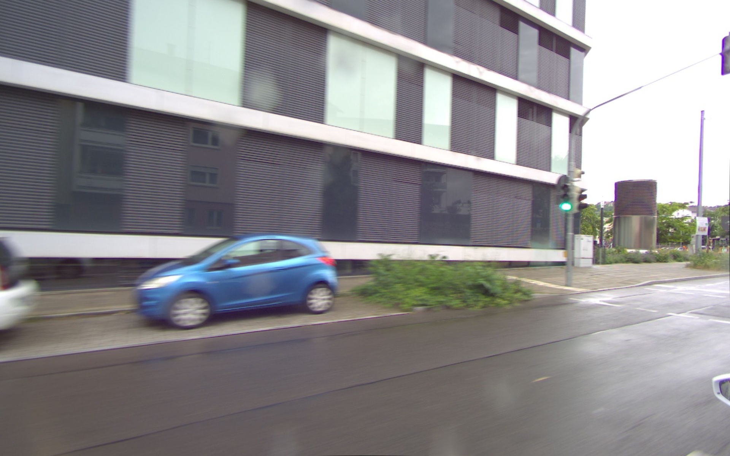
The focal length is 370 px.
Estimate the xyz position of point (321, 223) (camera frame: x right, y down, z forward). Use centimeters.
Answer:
(-152, -23, 1221)

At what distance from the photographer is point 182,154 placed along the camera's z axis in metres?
10.1

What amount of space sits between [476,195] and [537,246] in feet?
15.5

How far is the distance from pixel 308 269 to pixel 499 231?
1182 cm

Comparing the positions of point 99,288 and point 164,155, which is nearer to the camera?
point 99,288

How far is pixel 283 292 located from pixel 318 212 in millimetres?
5502

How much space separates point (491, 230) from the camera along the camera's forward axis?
16.3m

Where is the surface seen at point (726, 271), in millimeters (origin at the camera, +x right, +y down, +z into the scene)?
(16307, 1760, 17035)

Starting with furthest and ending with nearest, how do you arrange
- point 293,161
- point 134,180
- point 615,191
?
point 615,191, point 293,161, point 134,180

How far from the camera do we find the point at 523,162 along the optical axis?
17514mm

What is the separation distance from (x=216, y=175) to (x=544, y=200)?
14934 millimetres

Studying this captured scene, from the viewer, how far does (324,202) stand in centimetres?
1224

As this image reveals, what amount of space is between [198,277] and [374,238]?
7.78 meters

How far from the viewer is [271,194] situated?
1131 centimetres

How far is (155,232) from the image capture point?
32.1ft

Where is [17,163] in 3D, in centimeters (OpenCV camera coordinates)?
(-781, -144, 834)

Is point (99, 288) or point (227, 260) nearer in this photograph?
point (227, 260)

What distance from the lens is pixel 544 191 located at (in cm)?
1846

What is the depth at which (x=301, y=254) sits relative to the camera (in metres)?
7.25

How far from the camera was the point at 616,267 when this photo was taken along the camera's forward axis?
1736 centimetres

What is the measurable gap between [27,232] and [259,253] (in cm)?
521

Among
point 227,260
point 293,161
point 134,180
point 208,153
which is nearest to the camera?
point 227,260
